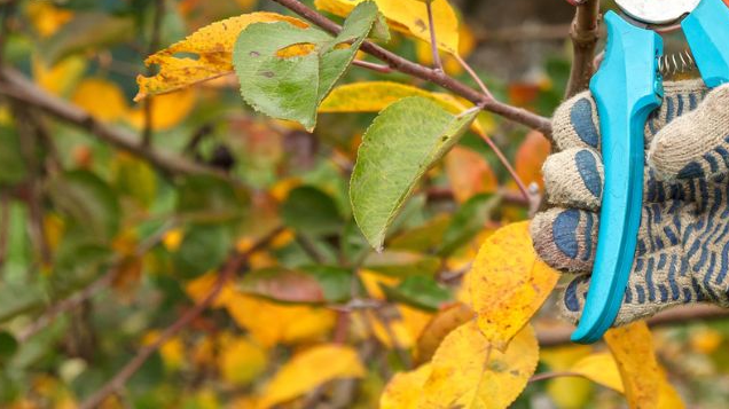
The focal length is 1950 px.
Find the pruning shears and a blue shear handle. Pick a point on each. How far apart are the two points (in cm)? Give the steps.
Pruning shears: at (641, 94), depth ≈ 87.5 cm
Blue shear handle: at (620, 164), depth ≈ 86.7 cm
Difference in the image plane ≈ 3.2 cm
Depth difference = 87.5 − 86.7 = 0.8 cm
Straight-line distance = √(difference in the image plane² + depth difference²) = √(3.2² + 0.8²) = 3.3 cm
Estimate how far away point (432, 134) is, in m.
0.88
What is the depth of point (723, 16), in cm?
90.1
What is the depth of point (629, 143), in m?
0.87
